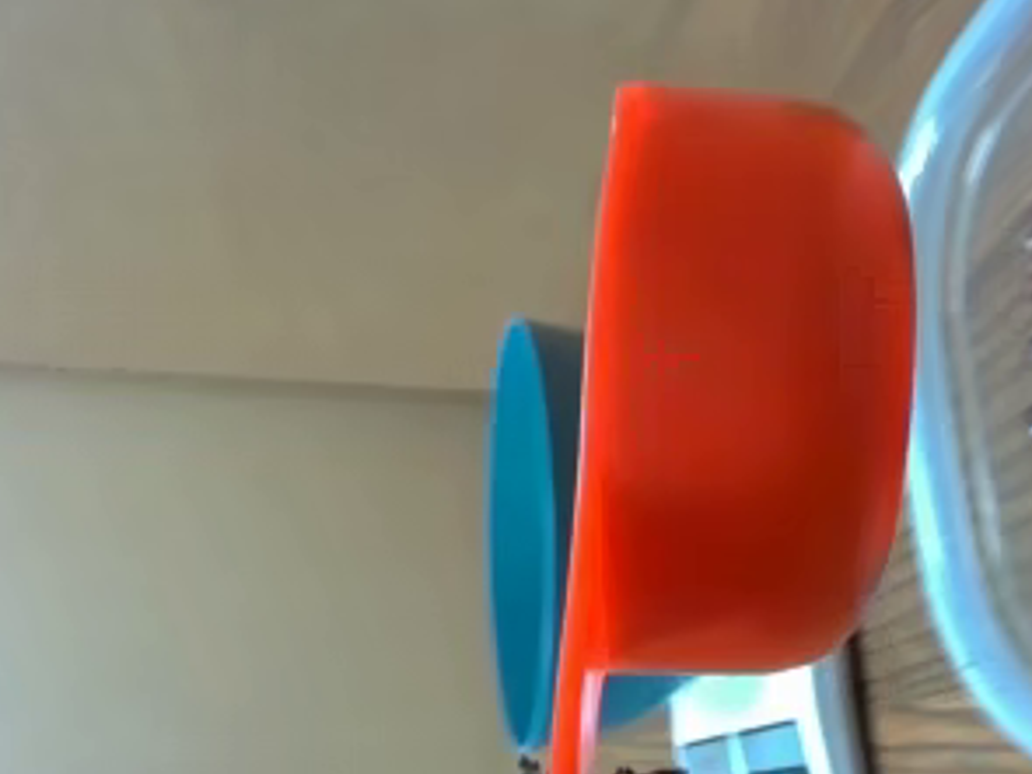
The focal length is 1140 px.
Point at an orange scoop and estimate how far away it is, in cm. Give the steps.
Location: (753, 232)
Opposite edges: (573, 524), (887, 551)
Apparent size = √((887 − 573)² + (551 − 524)²) = 315 px
Real size ≈ 2.8 cm
Distance from the camera = focal length × real size ÷ apparent size = 1140 × 2.8 ÷ 315 = 10.1 cm
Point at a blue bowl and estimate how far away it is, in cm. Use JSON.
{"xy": [543, 351], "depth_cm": 39.3}
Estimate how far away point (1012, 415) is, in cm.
19.3
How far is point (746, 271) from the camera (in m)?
0.10
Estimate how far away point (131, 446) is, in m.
1.17
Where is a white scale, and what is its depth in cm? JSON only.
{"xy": [767, 740], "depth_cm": 40.1}
